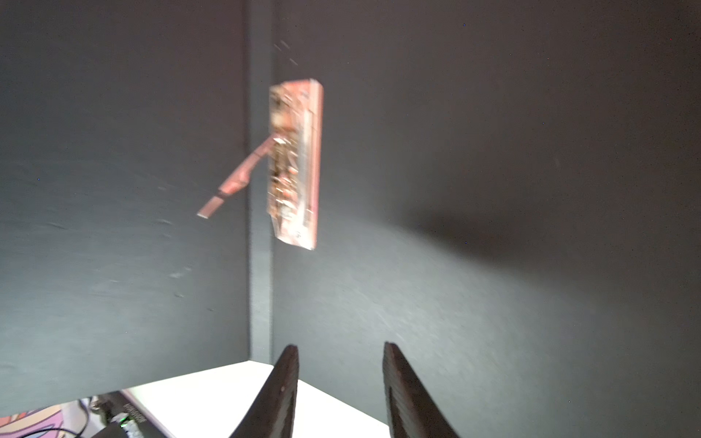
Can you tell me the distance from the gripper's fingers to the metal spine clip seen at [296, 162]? Estimated at 4.4 inches.
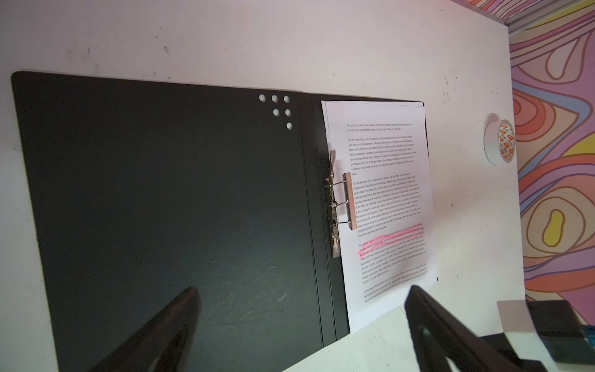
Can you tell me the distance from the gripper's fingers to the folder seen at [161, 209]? Estimated at 6.4 inches.
